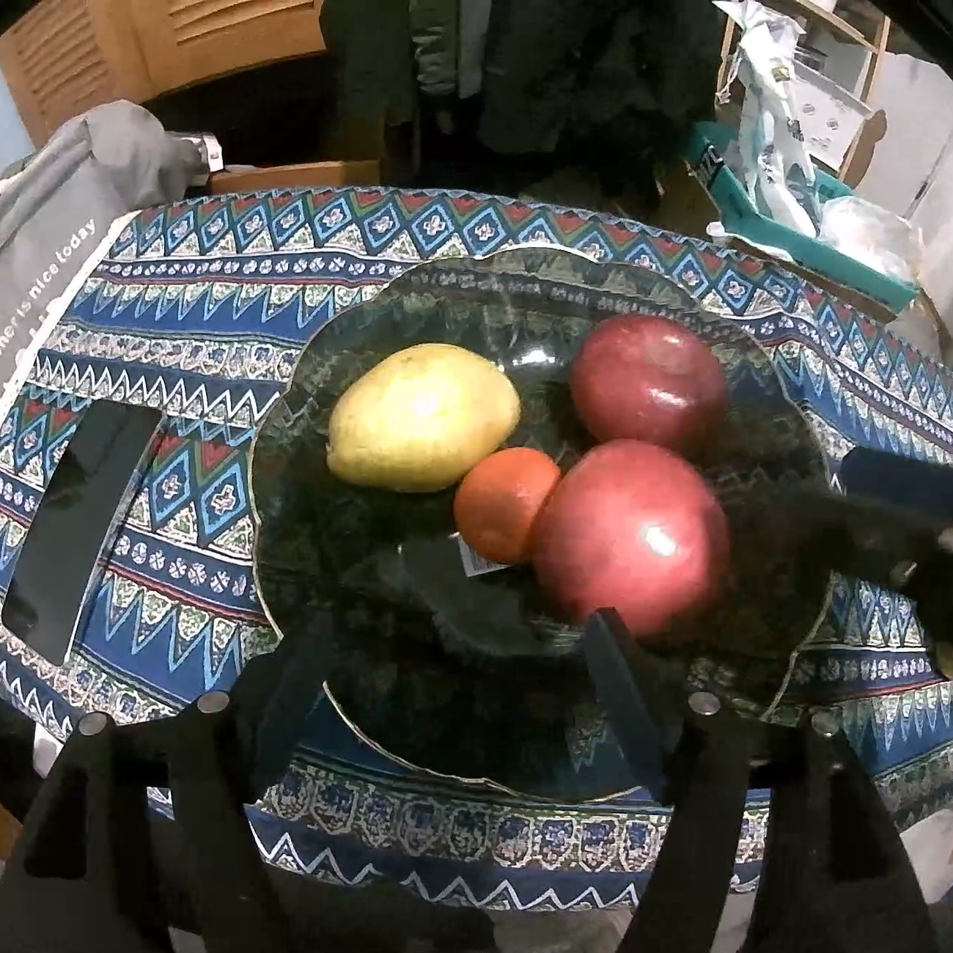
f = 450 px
Need the closer of the dark green plate and the red apple at column 633, row 534 to the camera.
A: the dark green plate B: the red apple
Answer: B
Is the yellow fruit at column 424, row 415 more than 0.1 m wide, edge to edge?
A: Yes B: No
Answer: B
Depth to the yellow fruit at column 424, row 415, please.
A: 0.093 m B: 0.163 m
Answer: B
